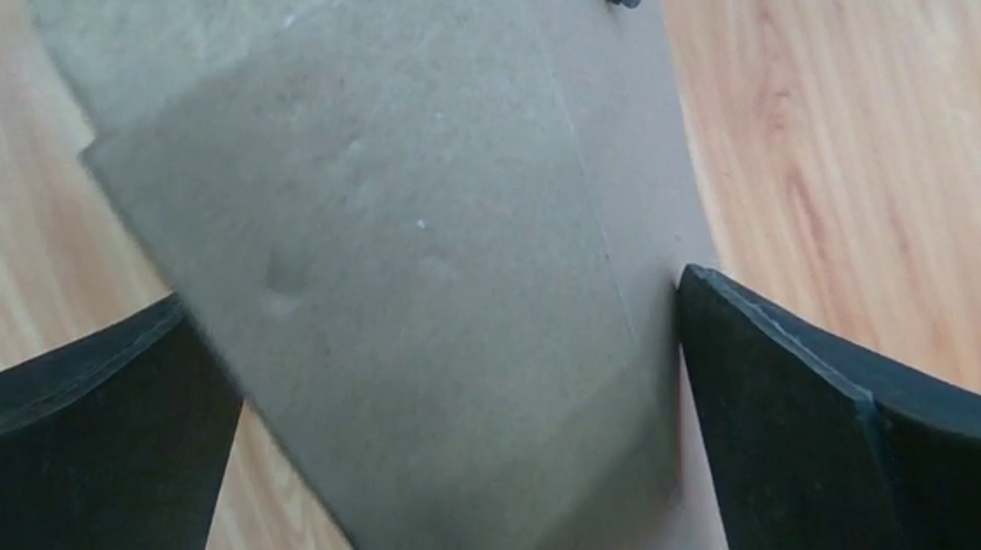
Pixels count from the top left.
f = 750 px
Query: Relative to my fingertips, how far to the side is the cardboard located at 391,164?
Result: Left 0.2cm.
